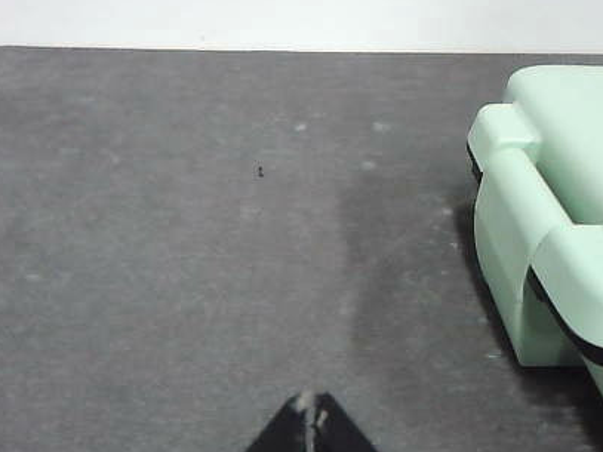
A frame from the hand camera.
The spot at (600, 145) lies at roughly 0.289m from the camera.
Along the camera's viewing axis, the spot at (28, 223) is 0.398m out.
From the viewpoint of this photo, the spot at (246, 51) is 0.693m away.
